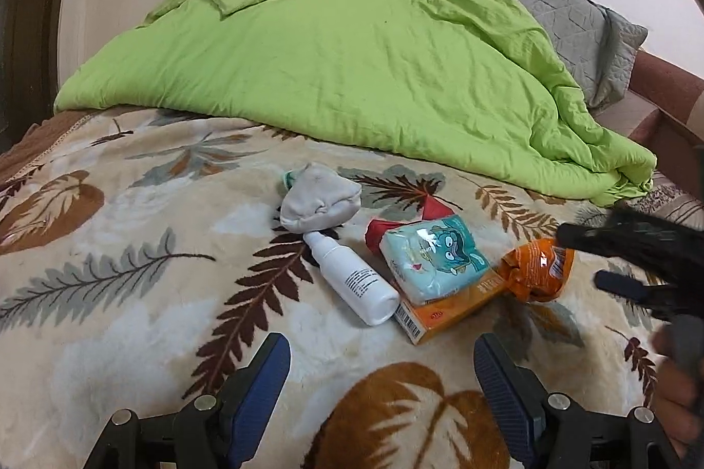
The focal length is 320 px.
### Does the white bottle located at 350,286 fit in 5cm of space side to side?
Yes.

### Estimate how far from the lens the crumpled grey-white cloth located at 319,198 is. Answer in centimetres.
Around 23.0cm.

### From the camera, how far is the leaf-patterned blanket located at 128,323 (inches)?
Depth: 5.7in.

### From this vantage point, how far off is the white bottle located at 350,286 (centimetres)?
The depth is 20.2cm.

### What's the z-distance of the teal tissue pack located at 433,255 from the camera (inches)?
8.3in.

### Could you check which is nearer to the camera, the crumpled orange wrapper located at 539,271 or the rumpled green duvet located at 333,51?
It's the crumpled orange wrapper.

